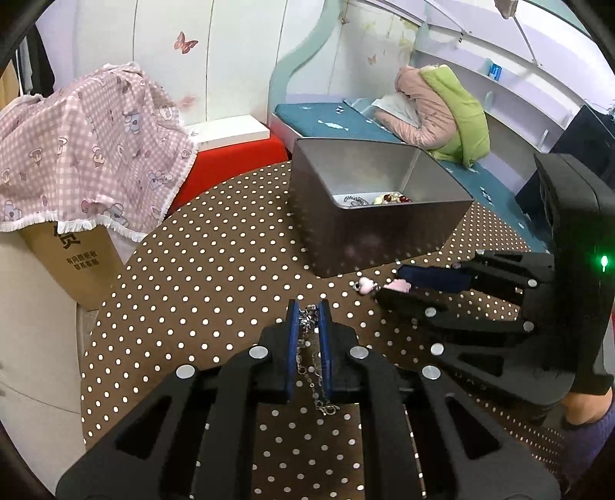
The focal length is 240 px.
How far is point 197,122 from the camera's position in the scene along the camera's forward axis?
43.11 inches

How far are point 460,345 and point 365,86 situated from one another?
5.982 ft

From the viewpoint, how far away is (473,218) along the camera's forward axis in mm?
272

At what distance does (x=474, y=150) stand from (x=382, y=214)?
134.2 centimetres

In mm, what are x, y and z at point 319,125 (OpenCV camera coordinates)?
(59, -622, 1093)

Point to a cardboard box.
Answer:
(73, 250)

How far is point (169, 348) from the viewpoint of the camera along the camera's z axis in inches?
4.85

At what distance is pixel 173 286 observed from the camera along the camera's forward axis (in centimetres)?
15.3

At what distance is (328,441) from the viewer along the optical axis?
10.2cm

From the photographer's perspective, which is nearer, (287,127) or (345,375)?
(345,375)

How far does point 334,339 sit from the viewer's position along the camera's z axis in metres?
0.09

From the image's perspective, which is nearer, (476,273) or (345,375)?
(345,375)

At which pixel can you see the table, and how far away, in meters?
(185, 292), 0.151 meters

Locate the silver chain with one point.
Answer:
(308, 323)

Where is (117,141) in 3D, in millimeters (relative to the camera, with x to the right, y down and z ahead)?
(-599, -334, 503)

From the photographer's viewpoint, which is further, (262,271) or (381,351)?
(262,271)

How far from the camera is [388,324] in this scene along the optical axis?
0.16 m

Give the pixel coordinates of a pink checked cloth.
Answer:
(88, 146)

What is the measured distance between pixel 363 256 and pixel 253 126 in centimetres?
115.2

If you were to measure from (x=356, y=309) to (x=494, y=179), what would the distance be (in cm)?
162.9

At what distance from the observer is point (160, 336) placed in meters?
0.13
